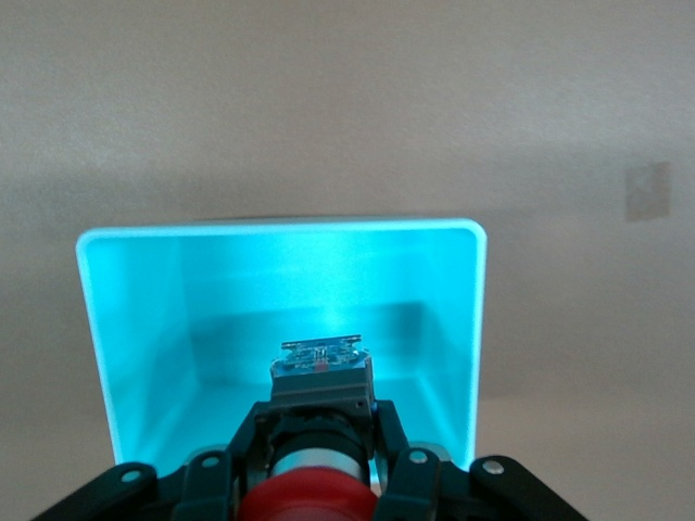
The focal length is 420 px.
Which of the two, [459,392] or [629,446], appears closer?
[459,392]

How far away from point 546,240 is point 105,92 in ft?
0.780

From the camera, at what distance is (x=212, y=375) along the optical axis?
0.238 m

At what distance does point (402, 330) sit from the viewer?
237 mm

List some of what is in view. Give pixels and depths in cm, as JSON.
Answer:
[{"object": "red button", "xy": [313, 503], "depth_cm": 9.7}]

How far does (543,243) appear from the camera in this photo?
22.9 cm

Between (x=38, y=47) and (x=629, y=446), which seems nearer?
(x=38, y=47)

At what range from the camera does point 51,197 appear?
0.212 m

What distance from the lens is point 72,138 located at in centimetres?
20.6

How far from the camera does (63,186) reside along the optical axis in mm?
211

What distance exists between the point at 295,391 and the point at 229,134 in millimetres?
135

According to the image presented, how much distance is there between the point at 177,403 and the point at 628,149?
269 millimetres

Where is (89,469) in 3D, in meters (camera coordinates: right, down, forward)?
(-0.157, 0.123, 0.251)

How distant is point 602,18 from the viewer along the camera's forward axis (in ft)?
0.666

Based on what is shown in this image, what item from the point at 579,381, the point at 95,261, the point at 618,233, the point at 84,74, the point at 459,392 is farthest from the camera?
the point at 579,381

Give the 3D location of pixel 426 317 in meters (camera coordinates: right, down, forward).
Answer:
(0.042, 0.029, 0.233)

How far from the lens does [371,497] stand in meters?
0.102

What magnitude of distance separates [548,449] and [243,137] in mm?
257
